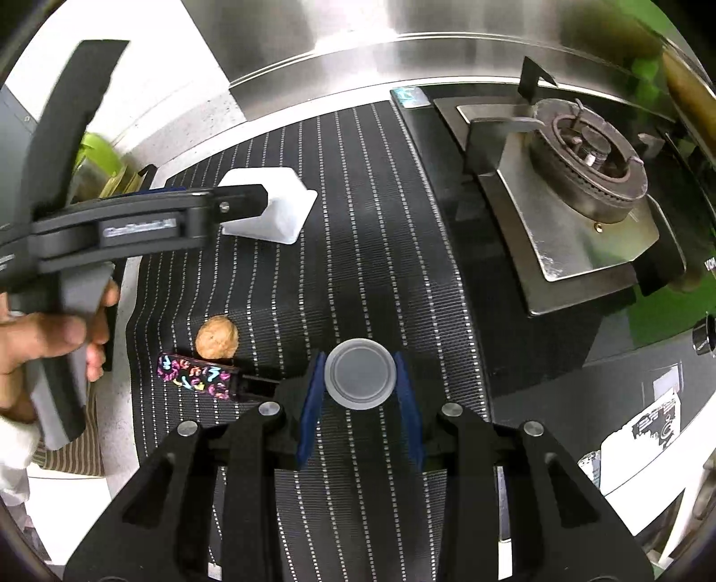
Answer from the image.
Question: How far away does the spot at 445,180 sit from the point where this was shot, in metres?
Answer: 0.192 m

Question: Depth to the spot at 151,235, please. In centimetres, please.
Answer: 8.4 cm

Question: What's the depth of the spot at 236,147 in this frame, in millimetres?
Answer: 269 mm

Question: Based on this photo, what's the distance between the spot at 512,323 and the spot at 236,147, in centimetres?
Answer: 32.5 cm

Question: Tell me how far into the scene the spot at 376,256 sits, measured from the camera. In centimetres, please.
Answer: 18.5 cm

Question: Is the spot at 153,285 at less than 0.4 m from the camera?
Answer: Yep

